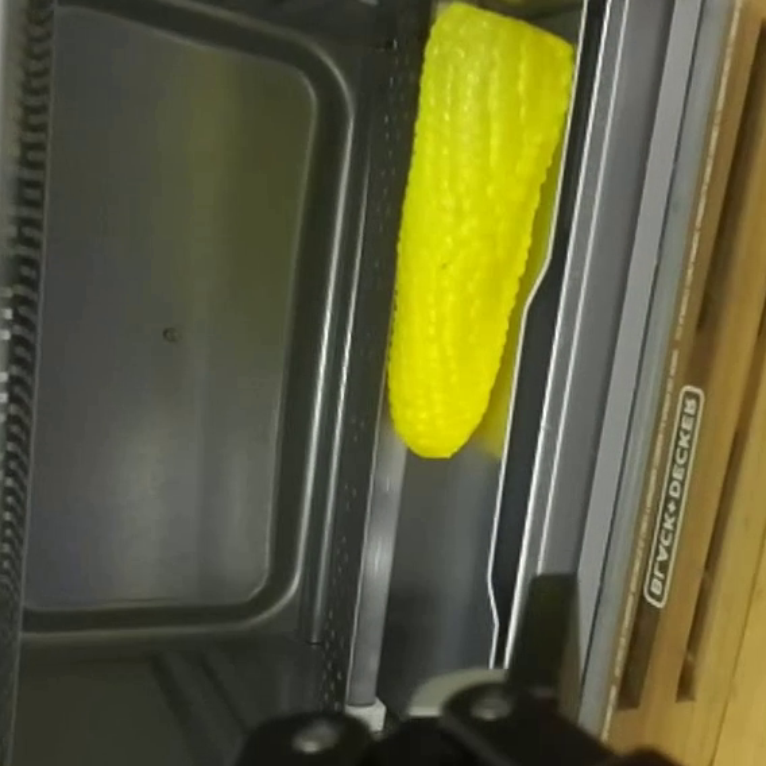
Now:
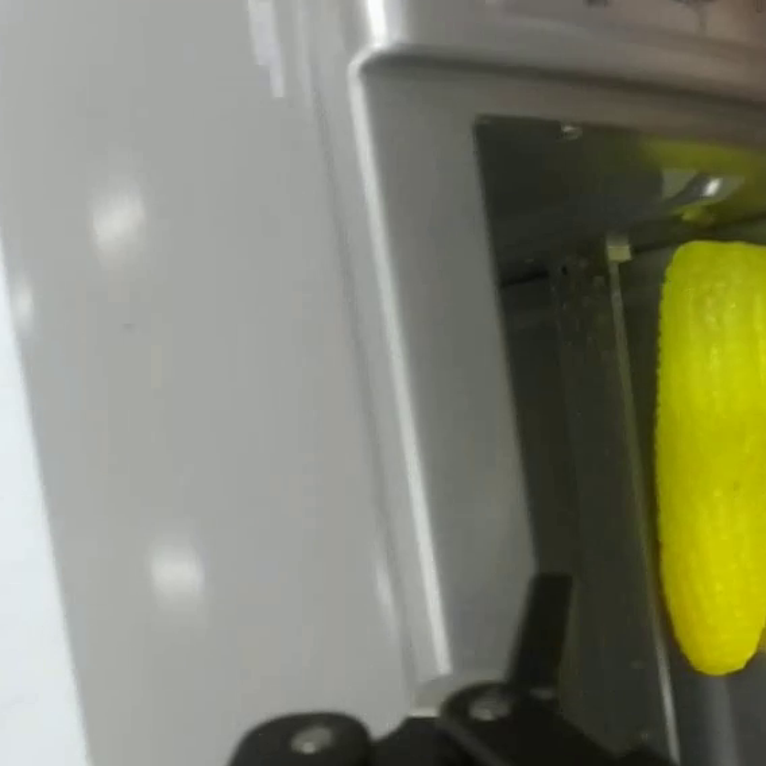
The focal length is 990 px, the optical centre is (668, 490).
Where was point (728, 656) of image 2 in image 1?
[428, 442]
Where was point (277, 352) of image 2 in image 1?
out of view
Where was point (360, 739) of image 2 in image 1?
on the gripper
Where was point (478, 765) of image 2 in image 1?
on the gripper
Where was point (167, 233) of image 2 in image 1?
out of view
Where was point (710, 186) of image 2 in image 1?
out of view
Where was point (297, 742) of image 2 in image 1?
on the gripper
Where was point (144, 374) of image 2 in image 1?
out of view
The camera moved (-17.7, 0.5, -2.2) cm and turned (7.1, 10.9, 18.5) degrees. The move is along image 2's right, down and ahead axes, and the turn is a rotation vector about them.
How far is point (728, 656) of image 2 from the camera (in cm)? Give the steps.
Match in image 1: (428, 442)
Lens distortion: small
Without the rotation = (428, 442) rotated by (-7.1, -10.9, -18.5) degrees = (234, 681)
Parallax in x = 234 − 728 = -494 px
Pixels from centre = 234 − 668 = -434 px
Depth = (focal length × move right − pixels from centre × move ahead) ÷ parallax = (990 × (-17.7) − (-434) × (-2.2)) ÷ (-494) = (-17523 − 954.8) ÷ (-494) = -18477.8 ÷ (-494) = 37.4 cm
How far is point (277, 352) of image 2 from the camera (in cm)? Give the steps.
Match in image 1: out of view, so can't triangulate
Estimated depth ≈ 22.8 cm
